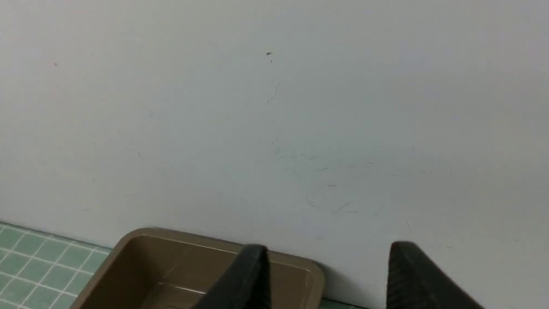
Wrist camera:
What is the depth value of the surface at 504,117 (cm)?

Around 39.1 centimetres

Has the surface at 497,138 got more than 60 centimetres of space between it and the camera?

No

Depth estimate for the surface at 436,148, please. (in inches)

Around 17.3 inches

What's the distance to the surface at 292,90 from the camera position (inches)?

Around 18.0 inches

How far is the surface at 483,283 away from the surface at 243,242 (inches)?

Around 12.3 inches

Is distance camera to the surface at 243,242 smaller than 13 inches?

No

